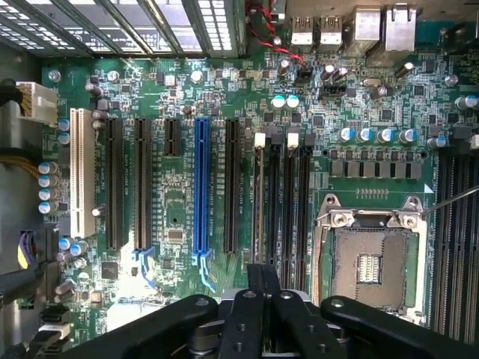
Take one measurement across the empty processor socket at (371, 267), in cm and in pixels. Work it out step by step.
Actual size ~ 4.8 cm
Edge pixels: (334, 266), (404, 269)
Size in pixels = sqrt((404 - 334)**2 + (269 - 266)**2) = 70 px
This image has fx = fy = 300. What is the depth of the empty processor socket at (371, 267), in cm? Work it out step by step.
Depth = focal length * actual size / size in pixels = 300 * 4.8 / 70 = 20.6 cm
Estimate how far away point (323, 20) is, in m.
0.179
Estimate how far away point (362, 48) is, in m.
0.182
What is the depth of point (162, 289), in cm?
21.0
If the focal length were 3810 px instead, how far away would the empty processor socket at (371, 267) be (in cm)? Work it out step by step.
Depth = focal length * actual size / size in pixels = 3810 * 4.8 / 70 = 261.3 cm
